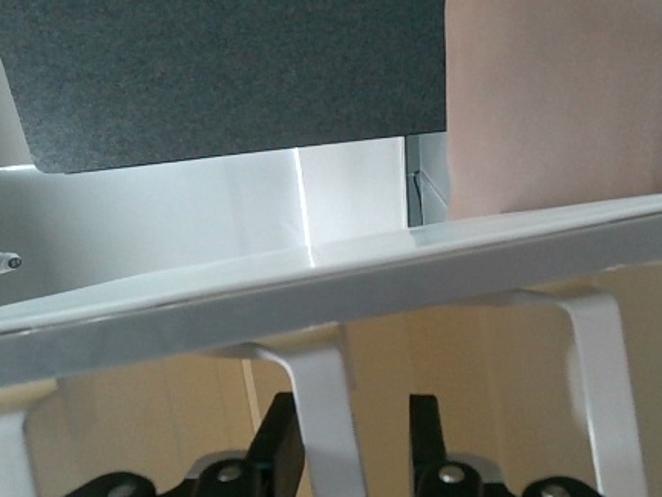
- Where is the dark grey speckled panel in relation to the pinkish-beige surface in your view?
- Next to it, on the left
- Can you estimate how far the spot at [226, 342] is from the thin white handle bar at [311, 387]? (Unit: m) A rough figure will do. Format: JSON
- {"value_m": 0.02}
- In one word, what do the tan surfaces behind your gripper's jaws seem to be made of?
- Wood
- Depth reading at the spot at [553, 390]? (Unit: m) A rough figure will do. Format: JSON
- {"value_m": 0.16}
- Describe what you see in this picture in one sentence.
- My black gripper jaws are at the bottom, in front of tan panels with pale curved brackets, and above them are a long pale ledge, a white surface, a dark grey speckled panel and a pinkish-beige surface.
